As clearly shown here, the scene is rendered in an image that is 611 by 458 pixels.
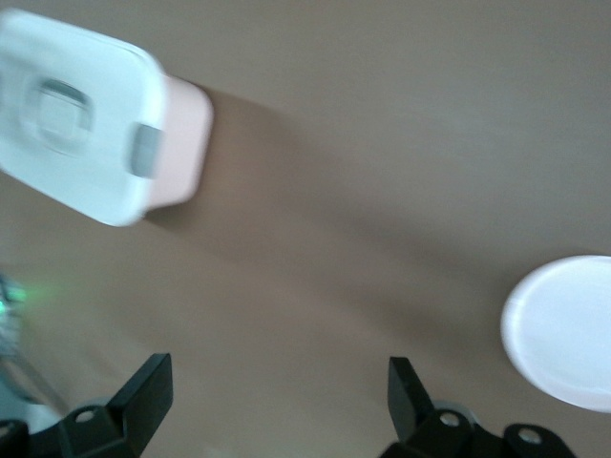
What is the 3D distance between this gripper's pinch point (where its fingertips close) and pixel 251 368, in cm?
48.4

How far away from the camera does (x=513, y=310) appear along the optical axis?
0.47 m

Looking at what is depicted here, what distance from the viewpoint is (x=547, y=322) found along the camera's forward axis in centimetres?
45.9

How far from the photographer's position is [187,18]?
0.57 metres

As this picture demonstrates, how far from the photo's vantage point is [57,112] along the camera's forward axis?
1.601 feet

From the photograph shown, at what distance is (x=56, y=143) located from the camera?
19.67 inches

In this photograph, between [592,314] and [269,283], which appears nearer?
[592,314]

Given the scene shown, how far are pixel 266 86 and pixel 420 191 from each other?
0.887 ft

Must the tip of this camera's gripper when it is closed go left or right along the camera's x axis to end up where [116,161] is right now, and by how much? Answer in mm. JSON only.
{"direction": "left", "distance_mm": 232}

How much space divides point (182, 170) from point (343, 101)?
0.848 ft

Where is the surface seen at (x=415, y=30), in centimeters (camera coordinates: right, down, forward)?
(13.7, -25.5, 46.6)

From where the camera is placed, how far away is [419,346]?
1.682 ft

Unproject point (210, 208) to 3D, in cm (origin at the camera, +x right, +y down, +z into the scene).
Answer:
(-15.8, -3.6, 60.1)

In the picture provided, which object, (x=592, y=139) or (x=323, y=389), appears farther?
(x=323, y=389)

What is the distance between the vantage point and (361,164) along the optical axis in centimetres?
51.2

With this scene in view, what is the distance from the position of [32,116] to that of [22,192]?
0.34 m

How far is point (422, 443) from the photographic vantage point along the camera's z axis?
0.10 m

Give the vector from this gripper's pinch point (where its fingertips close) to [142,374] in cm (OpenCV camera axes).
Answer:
(-4.8, -0.8, -3.3)

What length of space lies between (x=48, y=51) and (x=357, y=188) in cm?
44.2

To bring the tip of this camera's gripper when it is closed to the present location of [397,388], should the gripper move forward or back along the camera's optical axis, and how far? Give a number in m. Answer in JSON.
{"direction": "back", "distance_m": 0.031}

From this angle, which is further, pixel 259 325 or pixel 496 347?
pixel 259 325

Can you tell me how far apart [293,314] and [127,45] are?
0.42m

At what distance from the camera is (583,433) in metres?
0.46

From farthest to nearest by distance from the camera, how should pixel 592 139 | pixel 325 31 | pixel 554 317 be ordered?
pixel 325 31
pixel 554 317
pixel 592 139

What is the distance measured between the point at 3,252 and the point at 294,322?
693 mm

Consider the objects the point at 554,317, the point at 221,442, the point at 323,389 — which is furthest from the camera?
the point at 221,442

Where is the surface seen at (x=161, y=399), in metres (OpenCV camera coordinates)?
(-0.057, 0.065, 0.142)
